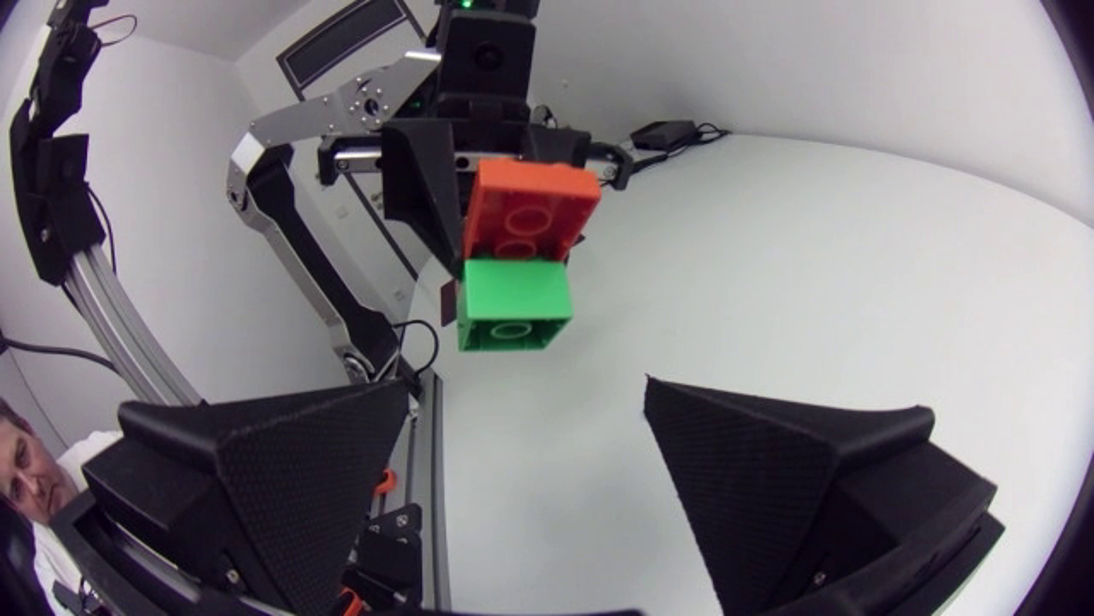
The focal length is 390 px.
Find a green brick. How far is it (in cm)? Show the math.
Location: (515, 308)
Edge pixels: (458, 305), (571, 305)
Size in the image = 571 - 458 = 113 px
Physical size ~ 3.2 cm
Depth = focal length * physical size / size in the image = 390 * 3.2 / 113 = 11.0 cm
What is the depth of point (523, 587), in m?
0.25
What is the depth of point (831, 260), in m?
0.36
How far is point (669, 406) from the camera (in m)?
0.09
